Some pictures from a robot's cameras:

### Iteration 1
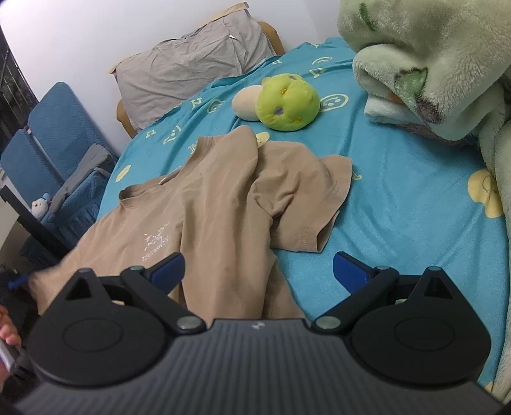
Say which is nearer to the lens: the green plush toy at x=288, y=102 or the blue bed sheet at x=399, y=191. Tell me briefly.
Going with the blue bed sheet.


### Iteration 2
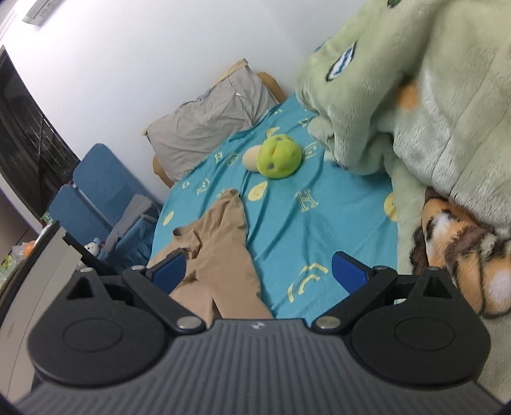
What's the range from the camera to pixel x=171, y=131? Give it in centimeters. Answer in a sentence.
It's roughly 110.5 cm from the lens.

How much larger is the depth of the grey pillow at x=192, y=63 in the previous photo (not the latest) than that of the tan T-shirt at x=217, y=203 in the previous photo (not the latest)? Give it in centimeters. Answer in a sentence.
It's 52.4 cm deeper.

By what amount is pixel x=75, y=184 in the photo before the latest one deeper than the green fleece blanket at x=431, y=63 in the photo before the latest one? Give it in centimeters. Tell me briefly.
About 64.5 cm further away.

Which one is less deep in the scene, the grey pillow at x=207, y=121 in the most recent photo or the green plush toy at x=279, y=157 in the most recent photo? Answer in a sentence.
That's the green plush toy.

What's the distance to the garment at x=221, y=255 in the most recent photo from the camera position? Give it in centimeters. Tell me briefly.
Estimated at 45.4 cm.

